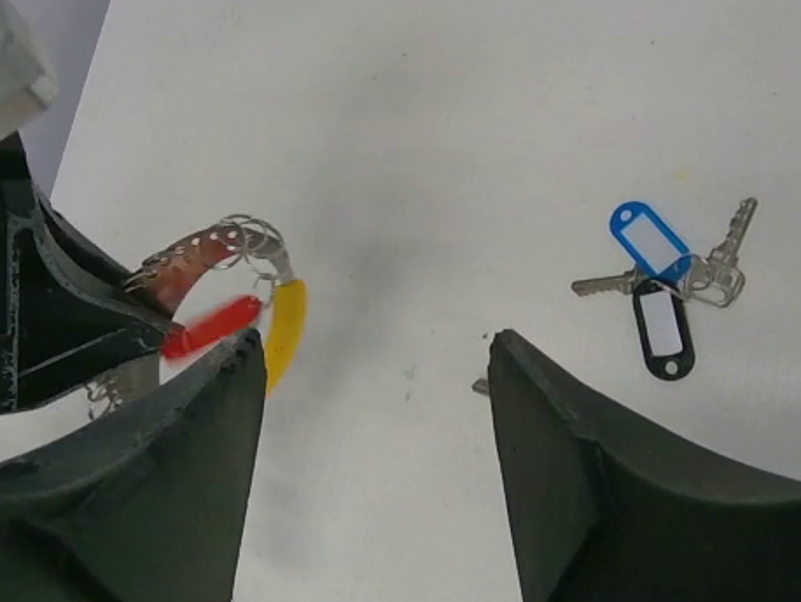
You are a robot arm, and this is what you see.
With x increasing toward the image's left edge, which of the red-tagged key at (238, 312) or the blue-tagged key at (658, 251) has the smaller x?
Answer: the blue-tagged key
To open up the sideways distance to the blue-tagged key at (658, 251), should the arm shift left or right as seen by the wrist camera?
Answer: left
If the red-tagged key at (238, 312) were pushed directly toward the centre of the photo, which way would it move in the image, left or right?
Answer: right
